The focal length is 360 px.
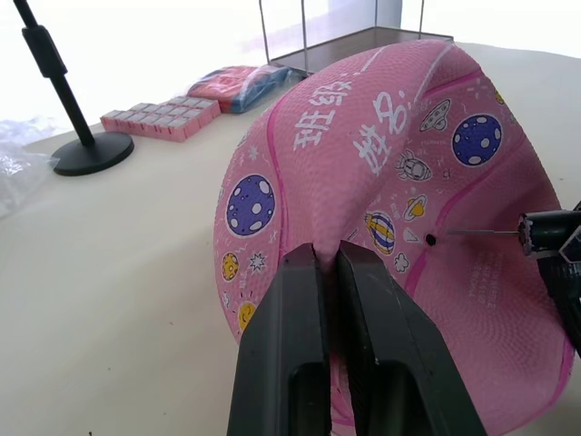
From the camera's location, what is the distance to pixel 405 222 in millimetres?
171

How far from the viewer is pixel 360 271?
76 millimetres

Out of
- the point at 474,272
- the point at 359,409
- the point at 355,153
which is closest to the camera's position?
the point at 359,409

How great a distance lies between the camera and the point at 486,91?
163mm

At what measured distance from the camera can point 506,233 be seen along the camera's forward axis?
0.171 m

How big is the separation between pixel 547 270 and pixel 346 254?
111 millimetres

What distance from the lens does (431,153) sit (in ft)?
0.582

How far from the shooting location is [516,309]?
0.150 meters

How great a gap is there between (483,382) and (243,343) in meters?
0.107

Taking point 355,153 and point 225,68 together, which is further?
point 225,68

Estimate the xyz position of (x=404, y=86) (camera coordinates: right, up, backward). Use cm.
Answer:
(3.8, 4.3, -11.6)

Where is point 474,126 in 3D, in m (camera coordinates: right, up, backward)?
(0.090, 0.044, -0.171)

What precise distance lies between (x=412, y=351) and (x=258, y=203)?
0.083 m

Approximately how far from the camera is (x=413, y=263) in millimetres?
164

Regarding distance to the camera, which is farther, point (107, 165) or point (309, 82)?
point (107, 165)

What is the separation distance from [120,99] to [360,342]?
0.677 meters

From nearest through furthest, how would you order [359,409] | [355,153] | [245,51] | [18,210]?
[359,409], [355,153], [18,210], [245,51]

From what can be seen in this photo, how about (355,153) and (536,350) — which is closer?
(355,153)

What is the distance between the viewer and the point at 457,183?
181 millimetres

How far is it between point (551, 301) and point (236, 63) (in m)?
0.719

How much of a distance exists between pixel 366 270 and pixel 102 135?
48.7 cm

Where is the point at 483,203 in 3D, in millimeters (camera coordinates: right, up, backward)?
(99, 7, -180)

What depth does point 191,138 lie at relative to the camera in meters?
0.461
